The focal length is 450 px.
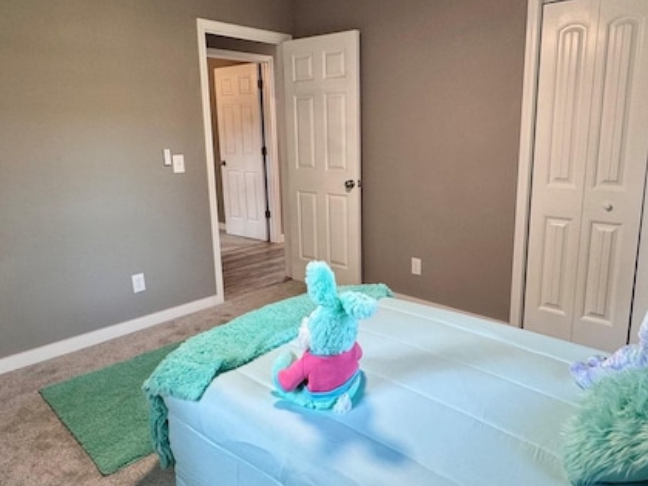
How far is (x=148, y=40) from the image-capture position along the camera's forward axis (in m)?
3.06

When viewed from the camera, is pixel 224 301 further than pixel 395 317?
Yes

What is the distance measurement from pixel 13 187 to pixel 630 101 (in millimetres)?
3426

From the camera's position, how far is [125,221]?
3.14m

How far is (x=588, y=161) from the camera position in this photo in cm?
245

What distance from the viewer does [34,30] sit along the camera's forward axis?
263 centimetres

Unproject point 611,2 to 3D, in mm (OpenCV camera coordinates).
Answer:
(1525, -1274, 2235)

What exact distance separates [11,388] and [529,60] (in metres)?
3.45

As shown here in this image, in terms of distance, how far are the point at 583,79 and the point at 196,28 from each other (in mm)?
2590

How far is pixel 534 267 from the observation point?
2.76 metres

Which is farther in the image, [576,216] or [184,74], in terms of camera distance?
[184,74]

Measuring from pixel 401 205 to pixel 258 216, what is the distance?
9.14ft

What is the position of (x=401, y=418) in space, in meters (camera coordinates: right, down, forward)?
(0.20, 0.44, 1.12)

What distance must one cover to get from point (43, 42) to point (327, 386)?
267 centimetres

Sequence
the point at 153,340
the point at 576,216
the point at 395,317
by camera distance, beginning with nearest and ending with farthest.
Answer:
the point at 395,317, the point at 576,216, the point at 153,340

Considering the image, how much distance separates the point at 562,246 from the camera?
2.63 metres

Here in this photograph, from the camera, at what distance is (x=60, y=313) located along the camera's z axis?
2.94 m

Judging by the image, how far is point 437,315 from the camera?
5.71 ft

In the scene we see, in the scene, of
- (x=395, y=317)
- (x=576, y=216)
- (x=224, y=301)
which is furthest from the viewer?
(x=224, y=301)

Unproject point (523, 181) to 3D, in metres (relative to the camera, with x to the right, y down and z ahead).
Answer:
(1.25, -0.38, 2.69)

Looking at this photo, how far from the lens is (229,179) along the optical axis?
6.02 m

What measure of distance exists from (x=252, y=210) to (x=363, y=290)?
4041mm

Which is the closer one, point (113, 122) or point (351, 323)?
point (351, 323)
